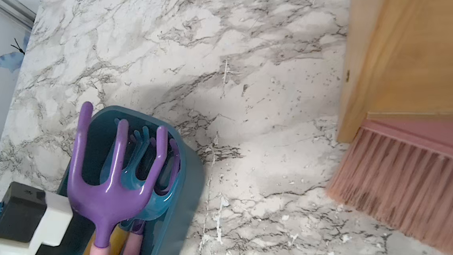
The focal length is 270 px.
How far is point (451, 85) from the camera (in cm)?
15.0
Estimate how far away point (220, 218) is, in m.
0.282
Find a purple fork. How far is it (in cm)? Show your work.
Location: (105, 202)
Endpoints: (67, 191), (144, 206)
Size in pixels = √((144 - 67)² + (206 - 191)²) = 78 px
Real size ≈ 6.6 cm
Depth = focal length × real size / size in pixels = 270 × 6.6 / 78 = 22.8 cm
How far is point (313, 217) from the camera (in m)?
0.239
